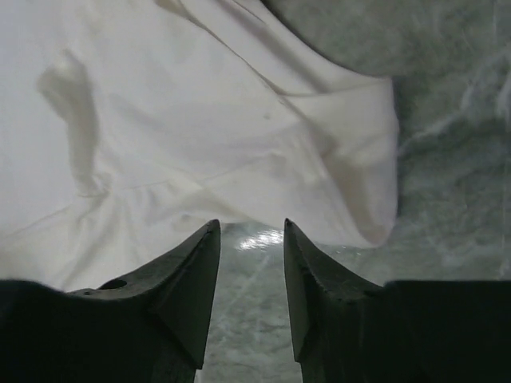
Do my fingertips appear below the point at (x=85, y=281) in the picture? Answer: No
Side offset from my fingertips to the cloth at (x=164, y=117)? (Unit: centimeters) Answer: Left: 7.2 cm
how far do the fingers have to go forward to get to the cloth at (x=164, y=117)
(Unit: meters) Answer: Approx. 0.119 m
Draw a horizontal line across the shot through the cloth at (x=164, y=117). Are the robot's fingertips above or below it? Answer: Below
